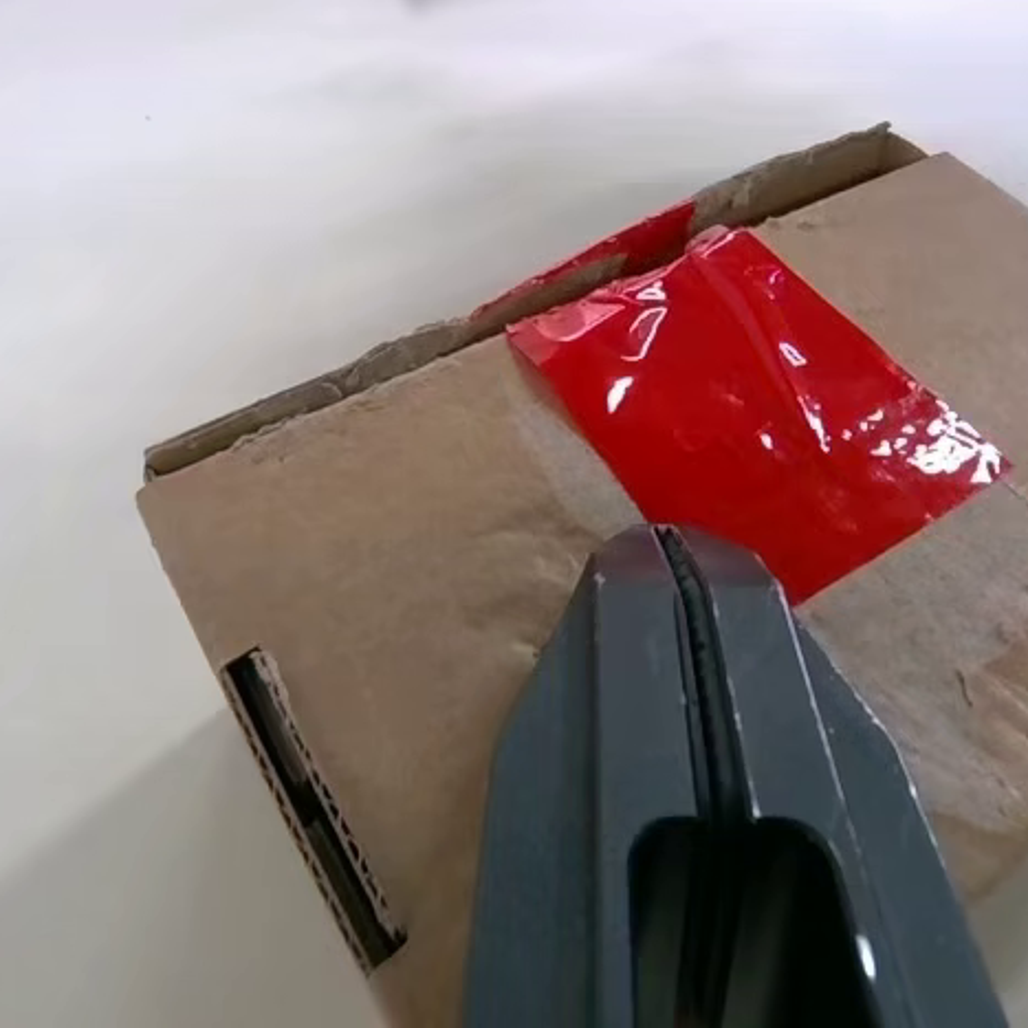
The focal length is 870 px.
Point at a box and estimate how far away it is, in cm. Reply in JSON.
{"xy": [375, 533], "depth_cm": 10.5}
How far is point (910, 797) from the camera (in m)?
0.063
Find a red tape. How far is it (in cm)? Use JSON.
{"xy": [751, 421], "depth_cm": 11.8}
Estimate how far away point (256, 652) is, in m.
0.096
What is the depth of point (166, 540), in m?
0.104
